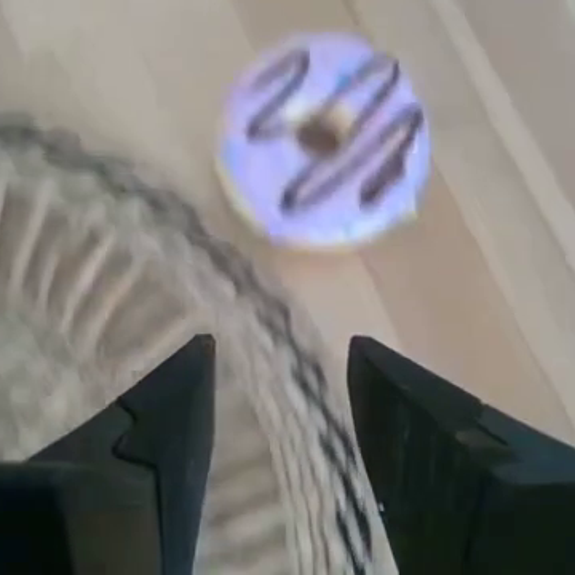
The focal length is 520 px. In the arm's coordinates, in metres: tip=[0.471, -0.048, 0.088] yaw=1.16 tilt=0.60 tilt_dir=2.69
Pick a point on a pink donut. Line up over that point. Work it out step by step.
Pink donut: pixel (323, 144)
Where the gripper would land: (253, 389)
Error right in the picture ≈ 0.025 m
Error up in the picture ≈ 0.087 m
Picture right, in the arm's axes = (cos(yaw), sin(yaw)) = (cos(1.16), sin(1.16)) = (0.399, 0.917)
Picture up, in the arm's axes = (-sin(yaw), cos(yaw)) = (-0.917, 0.399)
Move = error right * picture right + error up * picture up = 0.025 * (0.399, 0.917) + 0.087 * (-0.917, 0.399) = (-0.070, 0.058) m
Target = tip + move = (0.471, -0.048) + (-0.070, 0.058) = (0.401, 0.010) m
Length of the move = sqrt((-0.070)^2 + 0.058^2) = 0.091 m
Already lined up (within 0.02 m)? 0.091 >= 0.02, so no
